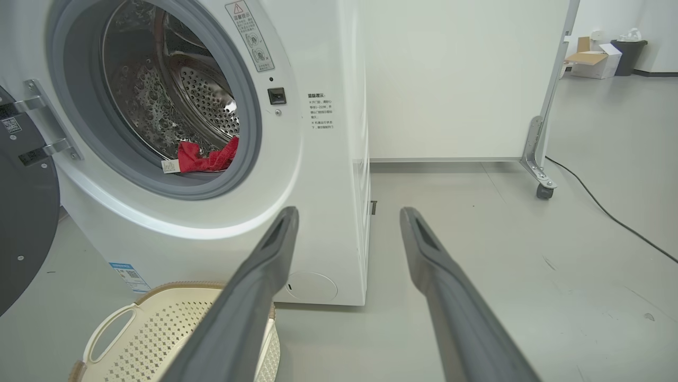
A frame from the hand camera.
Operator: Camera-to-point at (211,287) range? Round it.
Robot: 47 centimetres
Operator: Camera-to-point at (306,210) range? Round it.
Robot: 40 centimetres
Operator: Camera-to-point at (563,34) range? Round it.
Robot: 67 centimetres
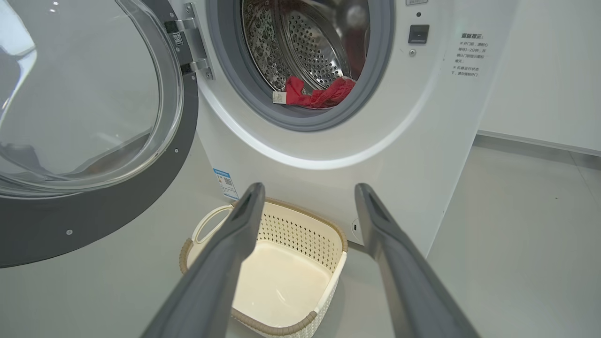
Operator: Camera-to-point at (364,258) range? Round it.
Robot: 53 centimetres
